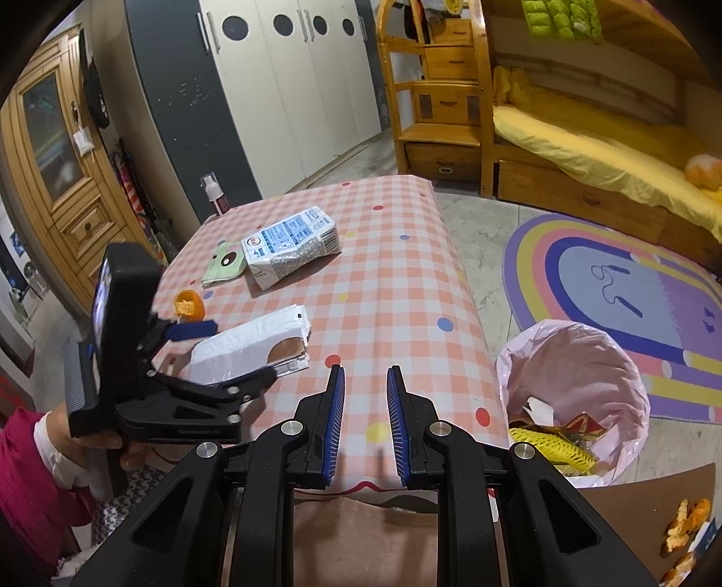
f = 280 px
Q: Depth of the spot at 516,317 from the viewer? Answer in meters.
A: 0.704
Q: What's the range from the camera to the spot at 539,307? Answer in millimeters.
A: 707
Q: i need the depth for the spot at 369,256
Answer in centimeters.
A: 30.1
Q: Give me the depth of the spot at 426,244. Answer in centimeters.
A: 30.7
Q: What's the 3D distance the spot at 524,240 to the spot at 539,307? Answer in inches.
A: 13.5
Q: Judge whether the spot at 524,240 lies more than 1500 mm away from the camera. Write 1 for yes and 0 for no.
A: 0
